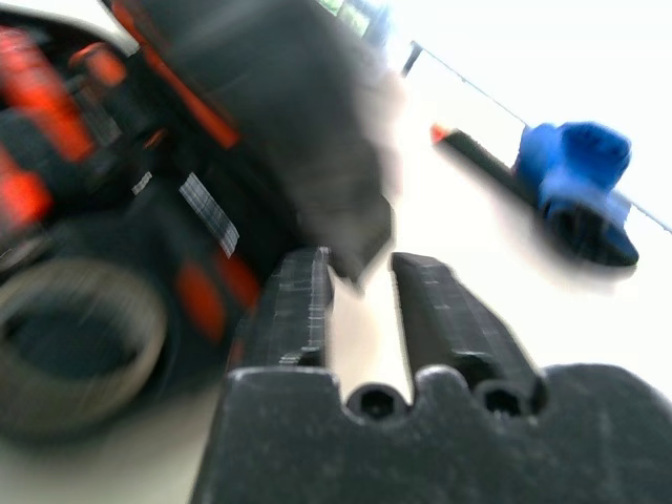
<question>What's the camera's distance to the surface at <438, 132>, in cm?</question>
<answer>Approximately 53.3 cm.</answer>
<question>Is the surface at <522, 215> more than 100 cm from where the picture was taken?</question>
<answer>no</answer>
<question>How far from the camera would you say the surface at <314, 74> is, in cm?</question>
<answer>I'd estimate 15.1 cm.</answer>
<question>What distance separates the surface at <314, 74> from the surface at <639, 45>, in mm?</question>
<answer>Roughly 692 mm in a straight line.</answer>
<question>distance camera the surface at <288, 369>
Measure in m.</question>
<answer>I'd estimate 0.060 m.</answer>
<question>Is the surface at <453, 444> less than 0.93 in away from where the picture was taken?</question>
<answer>no</answer>
